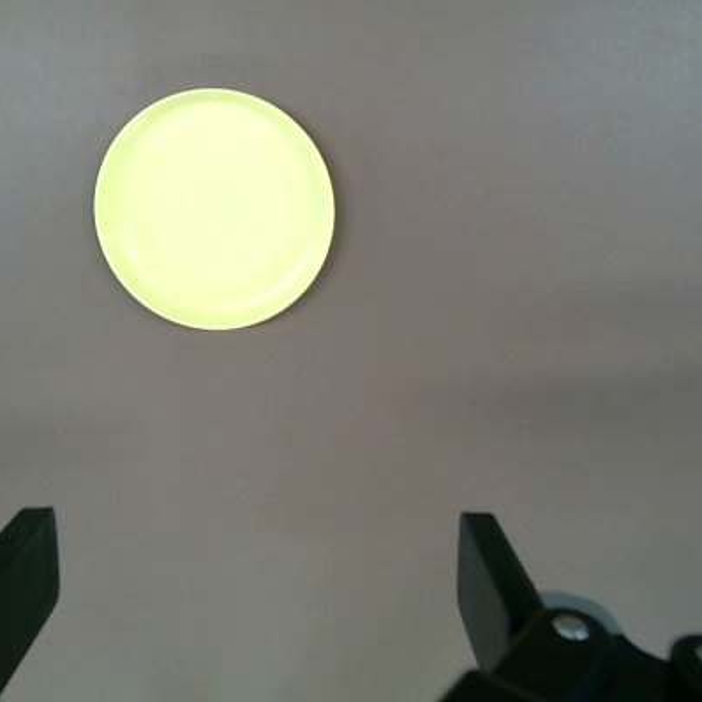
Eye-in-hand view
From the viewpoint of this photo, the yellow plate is 53.3 cm away.
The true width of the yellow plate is 18.5 cm.
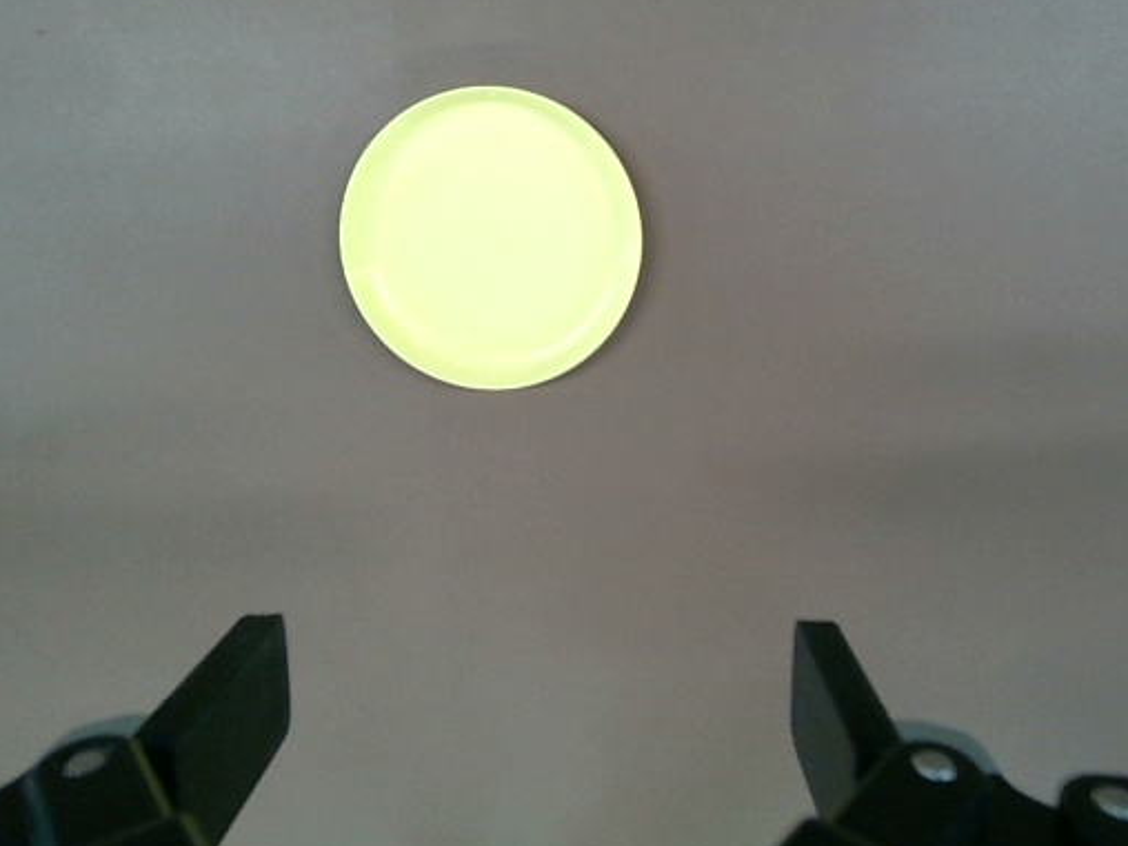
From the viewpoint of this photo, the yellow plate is 53.2 cm away.
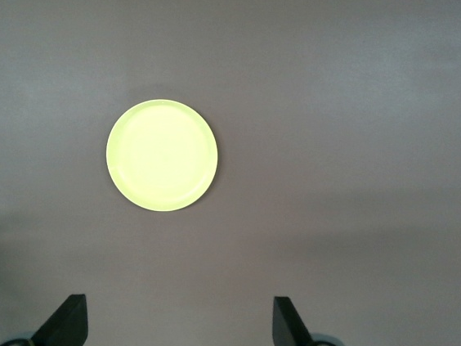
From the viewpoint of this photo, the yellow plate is 53.3 cm away.
